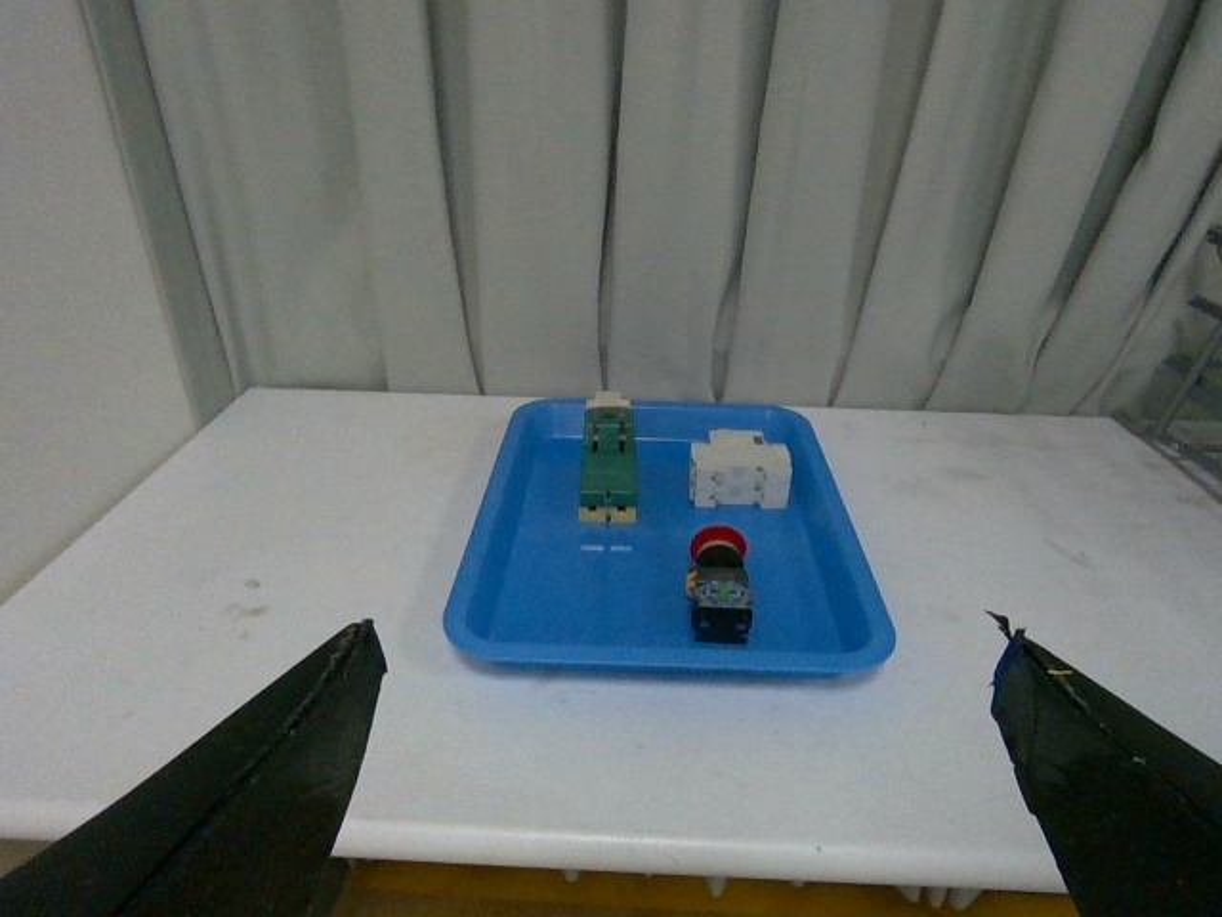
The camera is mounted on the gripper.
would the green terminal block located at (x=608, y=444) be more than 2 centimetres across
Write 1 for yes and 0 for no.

1

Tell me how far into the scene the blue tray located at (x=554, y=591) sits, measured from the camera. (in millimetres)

504 millimetres

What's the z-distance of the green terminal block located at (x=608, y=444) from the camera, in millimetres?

610 millimetres

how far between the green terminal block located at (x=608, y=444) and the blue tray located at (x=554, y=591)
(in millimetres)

150 millimetres

